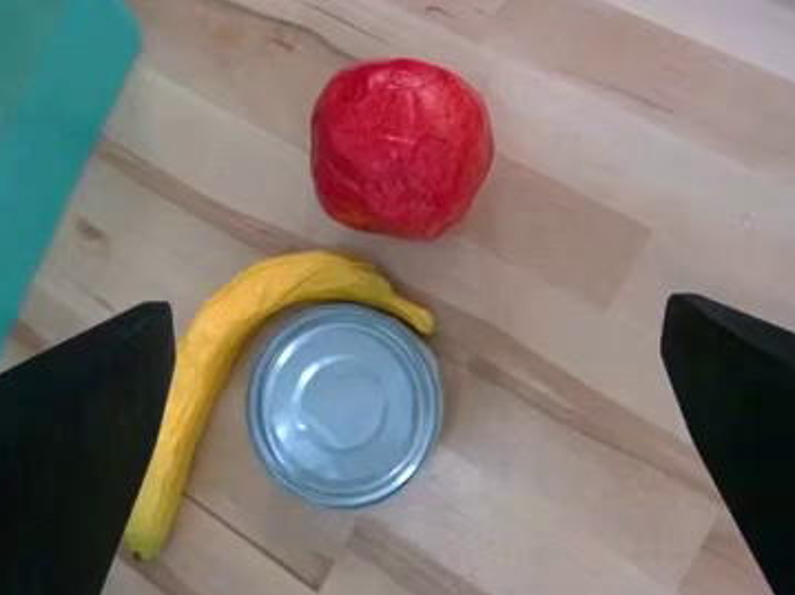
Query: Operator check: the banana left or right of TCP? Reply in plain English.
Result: To center on the banana, the arm must translate left.
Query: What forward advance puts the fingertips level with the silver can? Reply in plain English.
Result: The remaining forward travel before the fingers are even with the silver can is 17 cm.
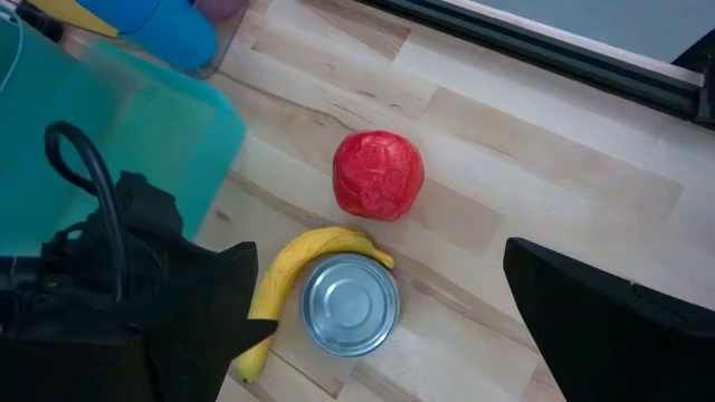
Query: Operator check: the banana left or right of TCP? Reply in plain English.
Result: To center on the banana, the arm must translate left.
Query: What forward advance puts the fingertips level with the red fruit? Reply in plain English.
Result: The remaining forward travel before the fingers are even with the red fruit is 17 cm.
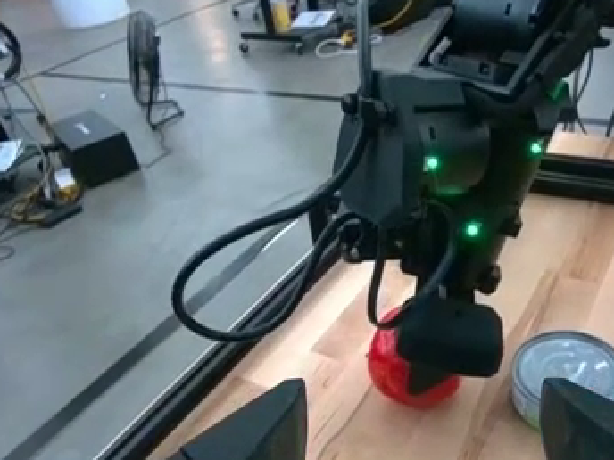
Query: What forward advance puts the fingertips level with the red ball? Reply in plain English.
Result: The remaining forward travel before the fingers are even with the red ball is 30 cm.
